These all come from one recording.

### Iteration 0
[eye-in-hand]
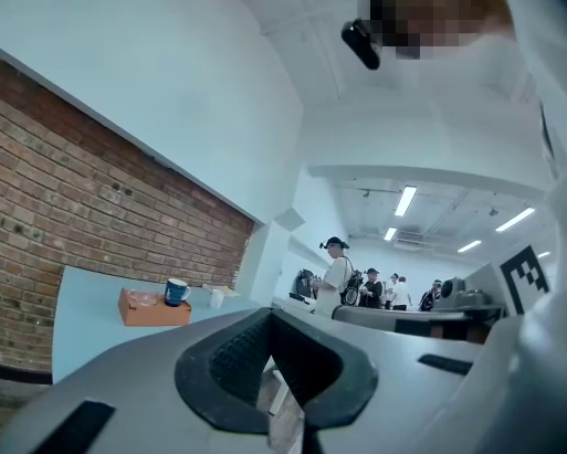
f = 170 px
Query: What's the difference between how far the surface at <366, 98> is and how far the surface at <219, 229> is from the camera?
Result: 395 millimeters.
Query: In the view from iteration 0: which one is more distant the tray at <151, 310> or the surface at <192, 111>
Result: The surface at <192, 111>.

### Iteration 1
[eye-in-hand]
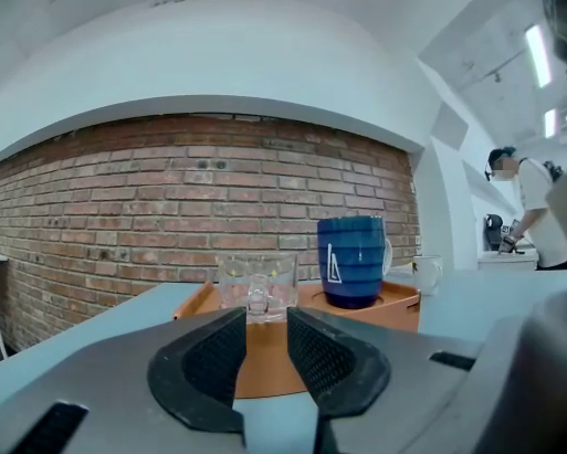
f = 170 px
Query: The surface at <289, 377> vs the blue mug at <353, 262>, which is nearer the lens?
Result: The surface at <289, 377>.

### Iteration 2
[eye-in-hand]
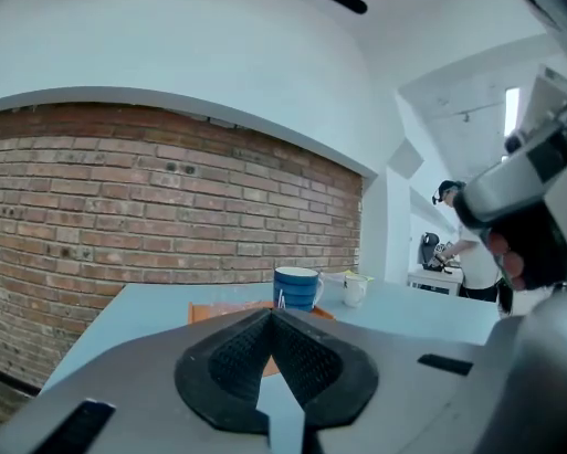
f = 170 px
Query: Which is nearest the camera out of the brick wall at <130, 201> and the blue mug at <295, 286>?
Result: The blue mug.

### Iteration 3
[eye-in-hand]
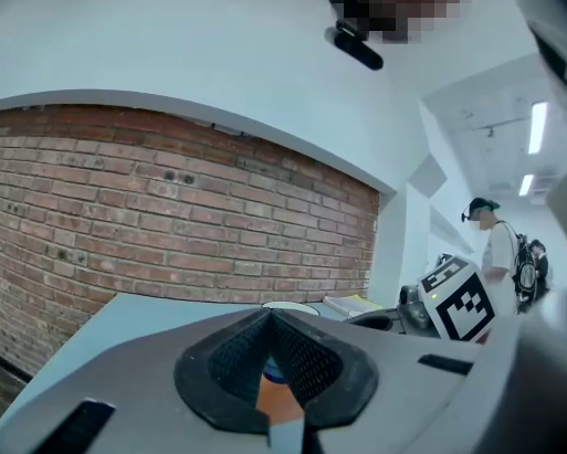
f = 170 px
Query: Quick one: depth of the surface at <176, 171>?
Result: 500 millimeters.
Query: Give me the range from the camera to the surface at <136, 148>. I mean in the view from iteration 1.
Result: 489 millimeters.
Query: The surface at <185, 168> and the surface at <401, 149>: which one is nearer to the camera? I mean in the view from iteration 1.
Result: The surface at <185, 168>.
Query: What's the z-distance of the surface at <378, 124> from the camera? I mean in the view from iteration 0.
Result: 1420 millimeters.
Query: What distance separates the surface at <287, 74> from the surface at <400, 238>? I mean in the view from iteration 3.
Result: 976 millimeters.
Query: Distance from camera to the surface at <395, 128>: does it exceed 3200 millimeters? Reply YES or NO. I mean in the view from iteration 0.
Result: NO.
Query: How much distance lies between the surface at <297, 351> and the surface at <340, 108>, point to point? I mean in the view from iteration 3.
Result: 900 millimeters.
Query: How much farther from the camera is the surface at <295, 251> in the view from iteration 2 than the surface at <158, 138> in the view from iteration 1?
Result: 282 millimeters.
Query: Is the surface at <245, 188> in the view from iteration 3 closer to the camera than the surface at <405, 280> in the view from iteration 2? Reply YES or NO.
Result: YES.
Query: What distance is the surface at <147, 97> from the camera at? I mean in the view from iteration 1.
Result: 400 millimeters.
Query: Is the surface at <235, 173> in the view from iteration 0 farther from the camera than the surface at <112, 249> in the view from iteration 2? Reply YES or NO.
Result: YES.
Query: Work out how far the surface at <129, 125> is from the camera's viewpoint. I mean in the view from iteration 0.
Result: 481 millimeters.
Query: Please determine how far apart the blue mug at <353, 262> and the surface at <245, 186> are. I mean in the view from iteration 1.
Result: 518 millimeters.
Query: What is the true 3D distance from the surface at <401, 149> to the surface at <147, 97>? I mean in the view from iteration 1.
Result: 1224 millimeters.
